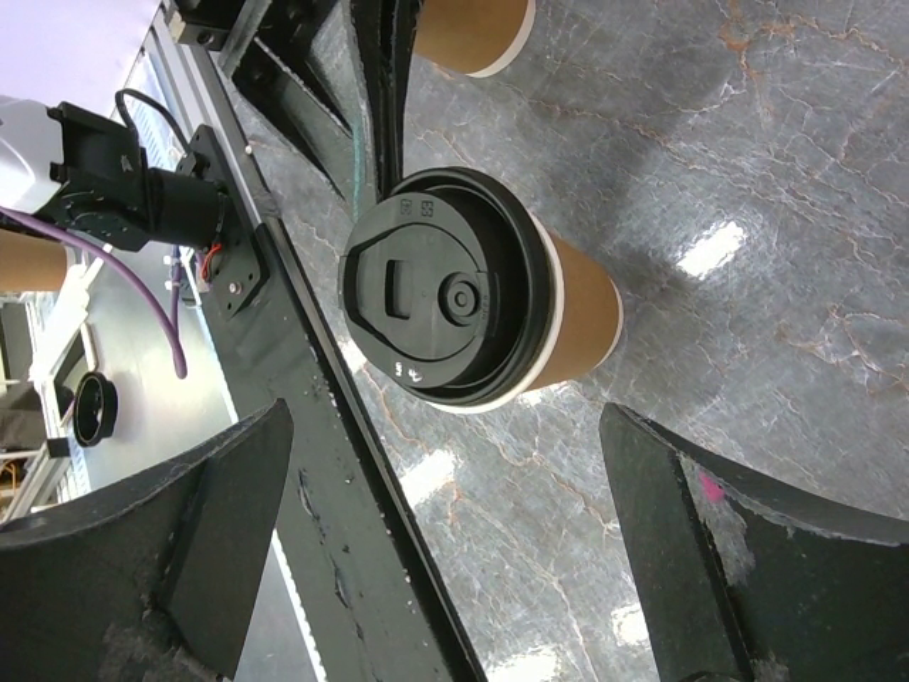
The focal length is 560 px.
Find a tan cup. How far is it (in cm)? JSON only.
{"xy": [472, 36], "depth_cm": 29.1}
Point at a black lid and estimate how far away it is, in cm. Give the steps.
Location: (446, 291)
Edge pixels: (380, 205), (523, 375)
Size in the image = √((523 − 380)² + (375 − 205)²) = 222 px
Physical size ≈ 8.0 cm
Depth = focal length × physical size ÷ size in the image = 560 × 8.0 ÷ 222 = 20.2 cm
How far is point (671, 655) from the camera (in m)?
0.105
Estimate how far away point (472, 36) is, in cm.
29.1
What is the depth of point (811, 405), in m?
0.223
